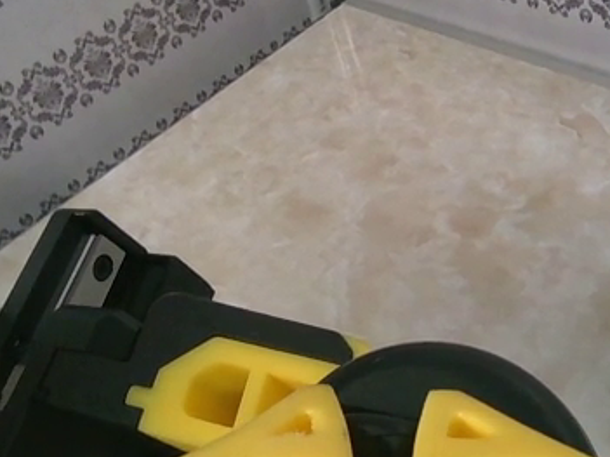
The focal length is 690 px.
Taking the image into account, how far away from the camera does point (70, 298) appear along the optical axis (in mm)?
152

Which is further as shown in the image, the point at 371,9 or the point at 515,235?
the point at 371,9

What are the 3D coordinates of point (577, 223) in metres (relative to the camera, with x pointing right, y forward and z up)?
(0.210, 0.509, 0.004)

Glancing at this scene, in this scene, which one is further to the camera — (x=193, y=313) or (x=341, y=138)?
(x=341, y=138)

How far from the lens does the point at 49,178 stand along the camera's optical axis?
2.486 ft

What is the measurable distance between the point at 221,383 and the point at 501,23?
661 mm

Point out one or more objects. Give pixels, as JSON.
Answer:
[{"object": "case", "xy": [461, 381]}]

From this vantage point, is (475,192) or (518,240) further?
(475,192)

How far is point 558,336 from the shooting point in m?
0.453

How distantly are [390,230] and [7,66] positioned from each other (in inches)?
15.95

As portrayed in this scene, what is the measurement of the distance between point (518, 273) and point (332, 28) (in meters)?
0.421

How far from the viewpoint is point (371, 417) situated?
0.334 feet

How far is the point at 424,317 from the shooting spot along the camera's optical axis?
494mm

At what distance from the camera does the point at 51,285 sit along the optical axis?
15.2cm

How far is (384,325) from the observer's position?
0.499m

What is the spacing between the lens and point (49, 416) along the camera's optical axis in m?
0.133

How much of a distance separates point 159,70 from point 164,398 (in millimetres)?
706

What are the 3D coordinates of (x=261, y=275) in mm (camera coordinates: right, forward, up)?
(-34, 565, -37)
